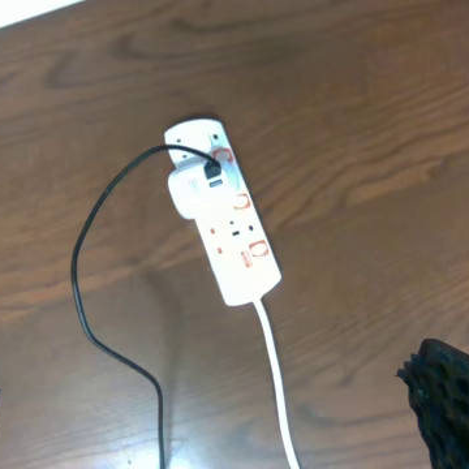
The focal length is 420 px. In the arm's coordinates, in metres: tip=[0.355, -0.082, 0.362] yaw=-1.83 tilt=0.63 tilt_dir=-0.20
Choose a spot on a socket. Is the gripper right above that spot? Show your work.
Socket: pixel (235, 240)
Where the gripper would land: (201, 333)
Offset right in the picture ≈ 0.035 m
Offset up in the picture ≈ 0.097 m
Picture right, in the arm's axes = (cos(yaw), sin(yaw)) = (cos(-1.83), sin(-1.83)) = (-0.256, -0.967)
Picture up, in the arm's axes = (-sin(yaw), cos(yaw)) = (0.967, -0.256)
Move = offset right × picture right + offset up × picture up = 0.035 × (-0.256, -0.967) + 0.097 × (0.967, -0.256) = (0.085, -0.059) m
Goal = tip + move = (0.355, -0.082) + (0.085, -0.059) = (0.440, -0.141) m
Length of the move = √(0.085² + (-0.059)²) = 0.103 m
Lined up (within 0.02 m)? 0.103 ≥ 0.02, so no
